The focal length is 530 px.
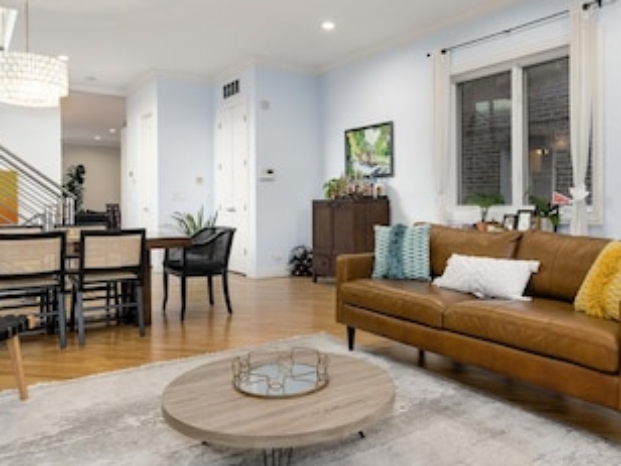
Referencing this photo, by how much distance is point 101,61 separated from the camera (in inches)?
292

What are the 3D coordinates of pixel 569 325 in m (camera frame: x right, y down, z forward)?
(1.20, 0.42, 2.40)

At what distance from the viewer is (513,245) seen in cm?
347

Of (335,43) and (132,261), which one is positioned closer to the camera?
(132,261)

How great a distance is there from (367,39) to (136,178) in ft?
15.4

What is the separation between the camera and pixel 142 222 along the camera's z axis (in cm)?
876

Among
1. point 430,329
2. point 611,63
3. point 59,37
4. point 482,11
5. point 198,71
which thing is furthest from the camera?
point 198,71

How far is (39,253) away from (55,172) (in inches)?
185

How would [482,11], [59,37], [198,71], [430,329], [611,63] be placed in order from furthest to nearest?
[198,71] → [59,37] → [482,11] → [611,63] → [430,329]

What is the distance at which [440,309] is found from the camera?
3.05m

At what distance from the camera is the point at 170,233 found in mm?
7952

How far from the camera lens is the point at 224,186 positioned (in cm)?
808

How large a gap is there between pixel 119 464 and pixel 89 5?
179 inches

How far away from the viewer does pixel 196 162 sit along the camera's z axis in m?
8.28

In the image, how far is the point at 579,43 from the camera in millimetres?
4172

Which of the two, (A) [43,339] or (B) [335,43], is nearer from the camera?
(A) [43,339]

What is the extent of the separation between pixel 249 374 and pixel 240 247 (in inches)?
219

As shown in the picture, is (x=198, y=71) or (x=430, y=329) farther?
(x=198, y=71)

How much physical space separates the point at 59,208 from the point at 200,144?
2684mm

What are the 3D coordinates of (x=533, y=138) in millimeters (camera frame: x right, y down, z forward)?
(2118, -907, 4857)

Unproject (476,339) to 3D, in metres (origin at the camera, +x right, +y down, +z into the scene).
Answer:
(0.90, 0.56, 2.83)

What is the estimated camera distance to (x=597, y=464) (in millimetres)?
2111

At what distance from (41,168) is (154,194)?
163cm
